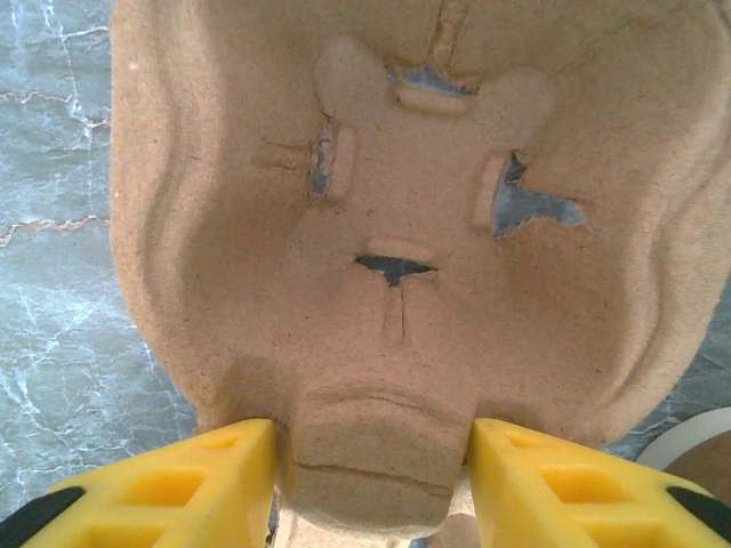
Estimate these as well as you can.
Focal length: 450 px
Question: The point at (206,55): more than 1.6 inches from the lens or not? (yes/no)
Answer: Yes

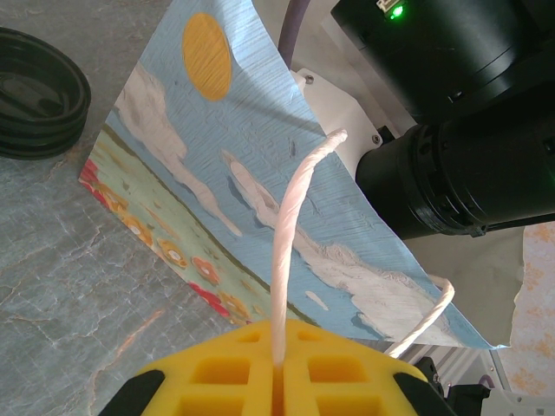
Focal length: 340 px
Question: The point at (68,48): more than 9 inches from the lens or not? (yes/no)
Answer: Yes

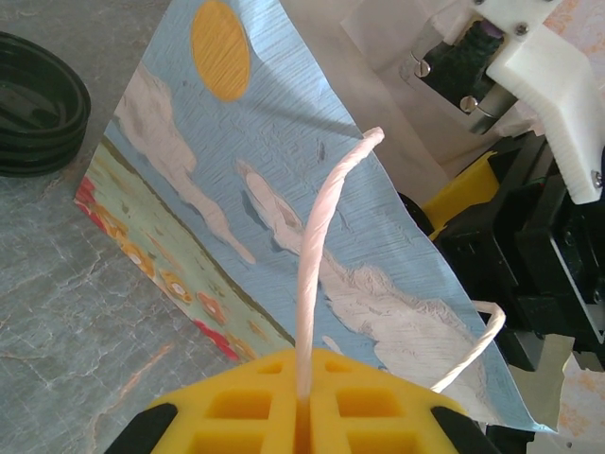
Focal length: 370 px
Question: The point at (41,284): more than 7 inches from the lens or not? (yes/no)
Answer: Yes

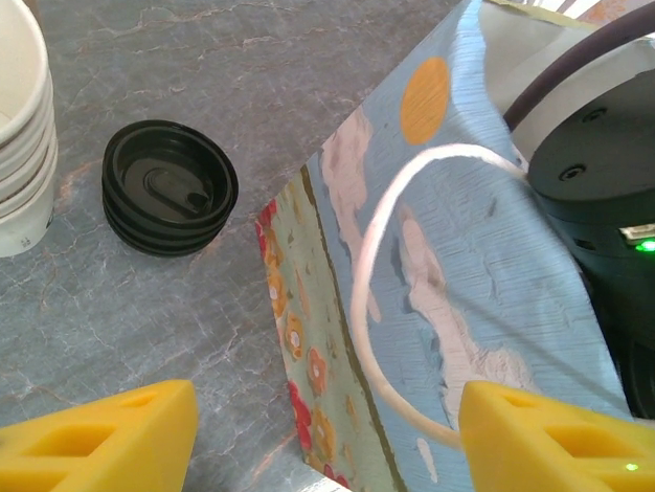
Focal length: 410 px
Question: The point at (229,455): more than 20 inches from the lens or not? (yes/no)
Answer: No

